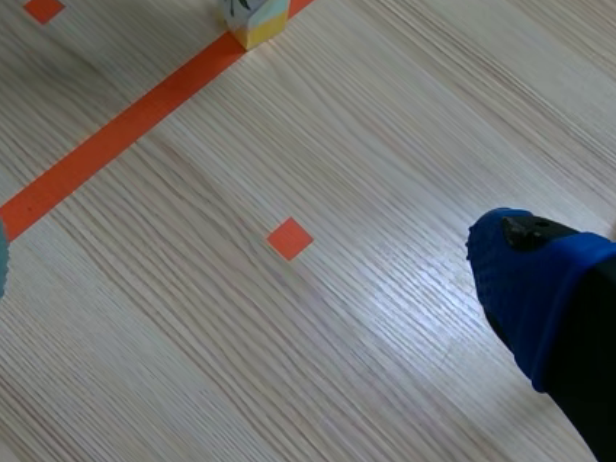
[request] Does the small tape square measure less than 1 cm from side to side?
[reply] No.
[request] Find the depth of the small tape square. Tell me briefly.
[reply] From where the picture was taken, the small tape square is about 32.9 cm away.
